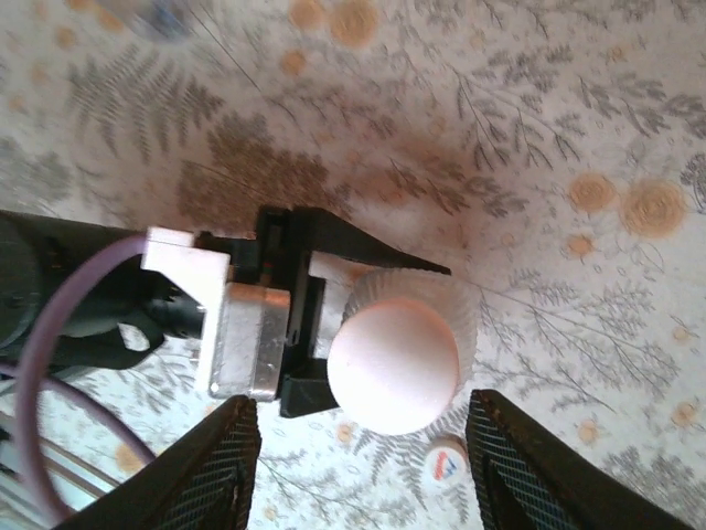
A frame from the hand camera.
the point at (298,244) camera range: 21.0 centimetres.
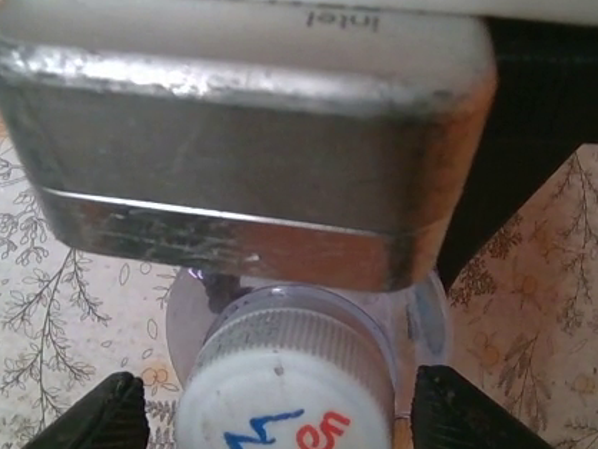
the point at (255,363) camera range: 7.2 centimetres.
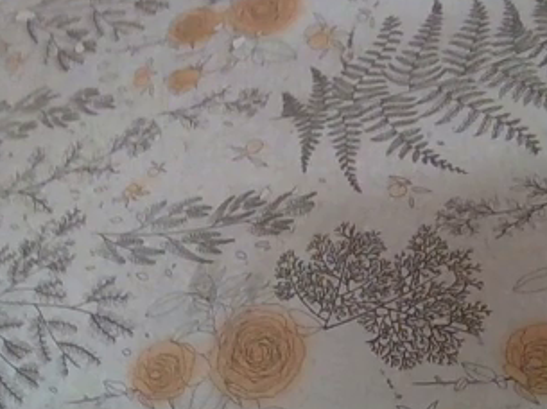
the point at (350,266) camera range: 29.0 centimetres.
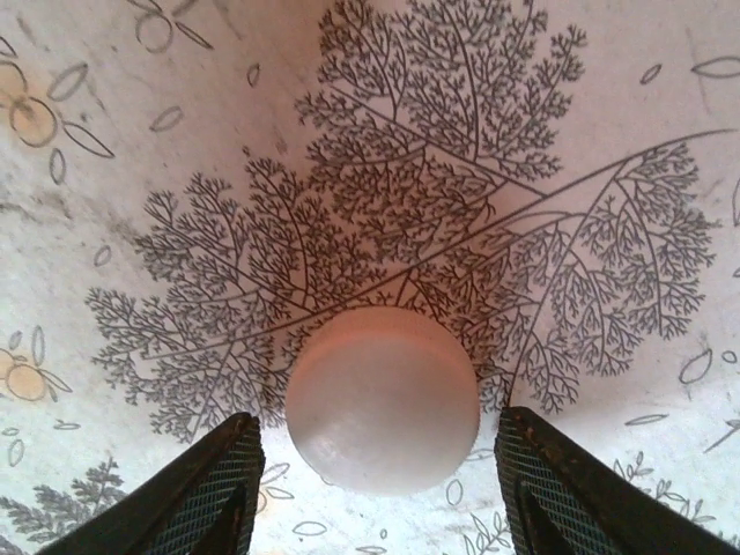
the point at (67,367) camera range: 10.5 centimetres.
